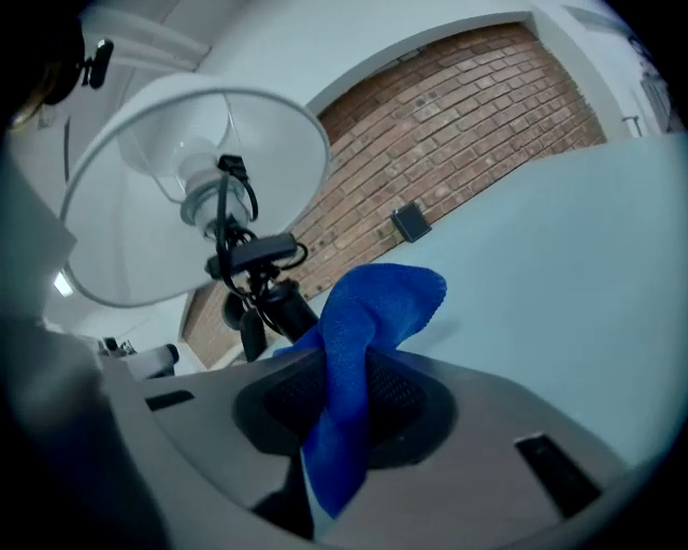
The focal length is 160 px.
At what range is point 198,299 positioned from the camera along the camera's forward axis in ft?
4.542

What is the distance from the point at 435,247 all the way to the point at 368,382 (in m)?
0.381

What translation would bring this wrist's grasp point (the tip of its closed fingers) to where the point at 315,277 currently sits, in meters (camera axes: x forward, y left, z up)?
(0.748, 0.162, 0.012)

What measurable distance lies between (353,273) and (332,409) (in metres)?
0.090

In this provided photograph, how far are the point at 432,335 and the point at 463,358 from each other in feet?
0.160

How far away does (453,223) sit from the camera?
436 mm

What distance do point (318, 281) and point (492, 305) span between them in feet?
2.576

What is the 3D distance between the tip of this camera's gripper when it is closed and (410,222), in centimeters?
52.6

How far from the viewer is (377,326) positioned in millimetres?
99

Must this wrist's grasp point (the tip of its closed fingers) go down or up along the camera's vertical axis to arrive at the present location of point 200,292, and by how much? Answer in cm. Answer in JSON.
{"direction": "down", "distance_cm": 17.9}

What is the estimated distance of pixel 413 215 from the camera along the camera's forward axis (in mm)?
523

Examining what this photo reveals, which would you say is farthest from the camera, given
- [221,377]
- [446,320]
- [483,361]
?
[446,320]

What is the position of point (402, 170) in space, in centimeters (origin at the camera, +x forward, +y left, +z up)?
(57.7, -22.3, 40.3)

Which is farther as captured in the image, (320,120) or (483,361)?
(320,120)

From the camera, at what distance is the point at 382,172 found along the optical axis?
602 millimetres

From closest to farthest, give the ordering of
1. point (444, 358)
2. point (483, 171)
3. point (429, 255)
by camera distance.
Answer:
point (444, 358), point (429, 255), point (483, 171)

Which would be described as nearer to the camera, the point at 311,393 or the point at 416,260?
the point at 311,393

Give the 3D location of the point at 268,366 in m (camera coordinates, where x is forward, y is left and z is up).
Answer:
(0.067, 0.038, -0.047)

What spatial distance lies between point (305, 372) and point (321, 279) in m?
0.783

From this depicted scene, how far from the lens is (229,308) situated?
21.84 inches

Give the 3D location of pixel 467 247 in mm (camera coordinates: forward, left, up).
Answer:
(270, -230, 43)

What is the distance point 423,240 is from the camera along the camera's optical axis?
505 millimetres

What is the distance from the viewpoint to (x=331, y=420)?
0.263ft

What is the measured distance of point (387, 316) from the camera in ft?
0.329

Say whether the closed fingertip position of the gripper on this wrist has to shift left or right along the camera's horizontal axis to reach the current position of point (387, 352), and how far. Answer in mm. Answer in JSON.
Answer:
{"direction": "right", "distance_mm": 30}

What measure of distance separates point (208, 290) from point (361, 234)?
152.1cm

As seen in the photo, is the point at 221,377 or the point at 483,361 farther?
the point at 483,361
